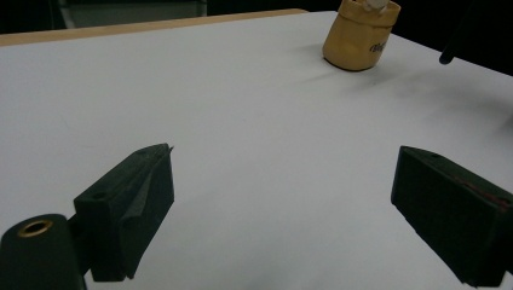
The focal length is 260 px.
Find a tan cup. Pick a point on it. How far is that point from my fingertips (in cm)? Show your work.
Where the fingertips would meet: pixel (279, 162), depth ≈ 11.4 cm
Tan cup: pixel (353, 47), depth ≈ 32.9 cm
Ahead = object depth - fingertip depth = 32.9 - 11.4 = 21.5 cm
Right of the fingertips ≈ 11.2 cm
Down from the fingertips ≈ -13.0 cm
Straight-line distance = sqrt(ahead^2 + right^2 + down^2) = sqrt(21.5^2 + 11.2^2 + (-13.0)^2) = 27.5 cm
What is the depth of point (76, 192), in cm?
16.2
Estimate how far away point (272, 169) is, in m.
0.199
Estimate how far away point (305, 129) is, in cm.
24.2
